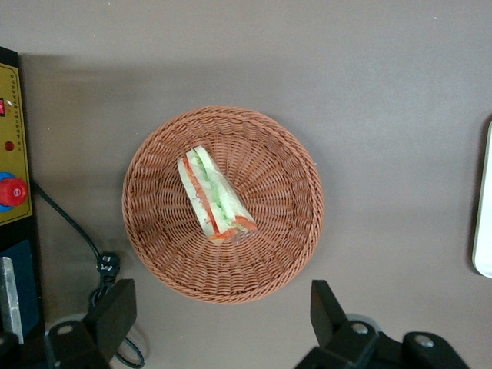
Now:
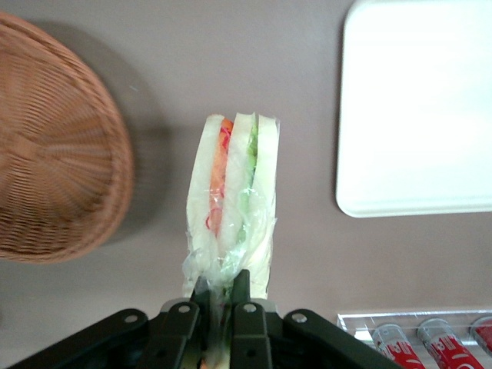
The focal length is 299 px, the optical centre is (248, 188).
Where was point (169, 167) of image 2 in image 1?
[331, 227]
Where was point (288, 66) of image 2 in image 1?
[439, 153]
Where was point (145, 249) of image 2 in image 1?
[295, 298]
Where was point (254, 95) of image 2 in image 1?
[409, 173]
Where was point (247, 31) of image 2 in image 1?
[410, 126]
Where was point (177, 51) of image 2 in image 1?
[354, 138]
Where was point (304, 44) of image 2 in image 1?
[454, 137]
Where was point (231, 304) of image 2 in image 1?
on the gripper
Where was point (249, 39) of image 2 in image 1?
[411, 132]
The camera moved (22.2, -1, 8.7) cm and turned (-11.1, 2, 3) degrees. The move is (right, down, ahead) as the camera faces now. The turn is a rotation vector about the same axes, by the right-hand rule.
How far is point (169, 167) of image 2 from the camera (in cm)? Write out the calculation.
Match in image 1: (331, 227)
Lens distortion: small
Corrected for the turn = (331, 227) rotated by (11.1, -2, -3) degrees = (320, 165)
Shift in x = 320 - 169 = 151 px
Pixels from centre = 320 - 248 = 72 px
Depth = (focal length * move right - pixels from centre * move ahead) / shift = (299 * 22.2 - 72 * 8.7) / 151 = (6637.8 - 626.4) / 151 = 6011.4 / 151 = 39.8 cm
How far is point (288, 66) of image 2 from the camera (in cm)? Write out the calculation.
Match in image 1: (439, 153)
Lens distortion: small
Corrected for the turn = (439, 153) rotated by (11.1, -2, -3) degrees = (429, 83)
Shift in x = 429 - 288 = 141 px
Pixels from centre = 429 - 248 = 181 px
Depth = (focal length * move right - pixels from centre * move ahead) / shift = (299 * 22.2 - 181 * 8.7) / 141 = (6637.8 - 1574.7) / 141 = 5063.1 / 141 = 35.9 cm
